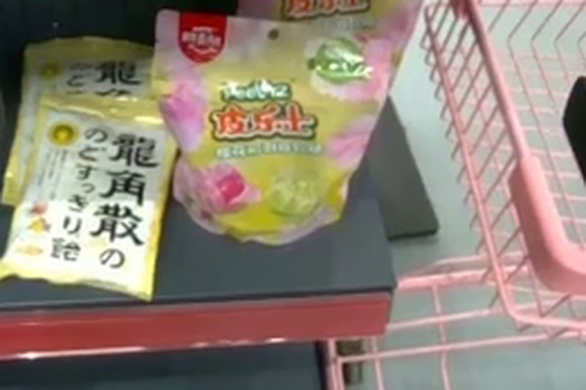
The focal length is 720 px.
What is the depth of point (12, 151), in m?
0.650
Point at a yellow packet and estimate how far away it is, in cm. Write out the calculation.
Position in the image: (84, 236)
Endpoints: (28, 183), (165, 204)
Size in the image = √((165 - 28)² + (204 - 183)²) = 139 px
Physical size ≈ 11.9 cm
Depth = focal length · physical size / size in the image = 720 · 11.9 / 139 = 61.6 cm
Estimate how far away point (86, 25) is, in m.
0.748
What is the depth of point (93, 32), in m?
0.755
